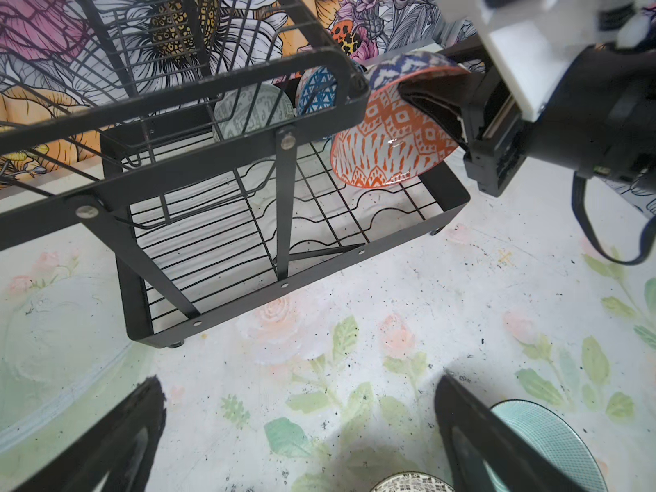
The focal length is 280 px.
What distance is the rack @ (x=301, y=281) from the robot's fingertips?
(1) 2.6 in (2) 15.8 in (3) 8.7 in (4) 4.8 in
(3)
